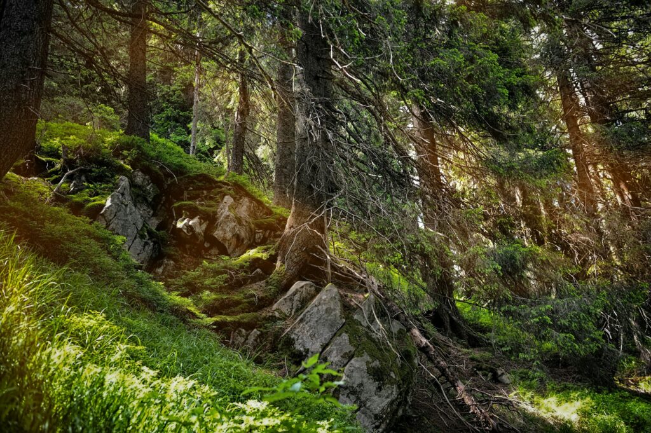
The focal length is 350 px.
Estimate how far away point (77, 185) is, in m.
5.902
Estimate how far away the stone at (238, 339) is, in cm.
496.9
